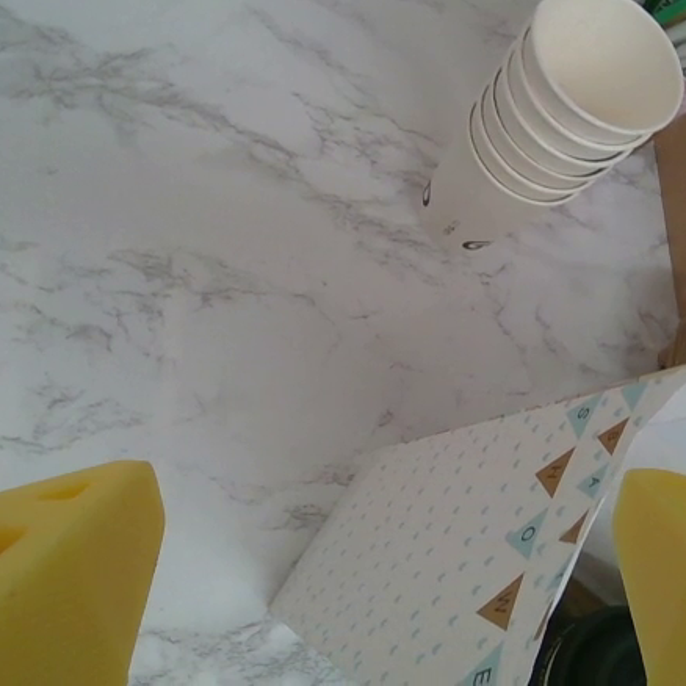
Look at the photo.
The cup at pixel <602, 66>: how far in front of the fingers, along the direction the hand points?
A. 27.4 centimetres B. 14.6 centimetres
A
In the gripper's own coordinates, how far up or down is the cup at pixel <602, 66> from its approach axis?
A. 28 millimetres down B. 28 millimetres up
B
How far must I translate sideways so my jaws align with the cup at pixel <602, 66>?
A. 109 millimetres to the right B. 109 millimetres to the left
A
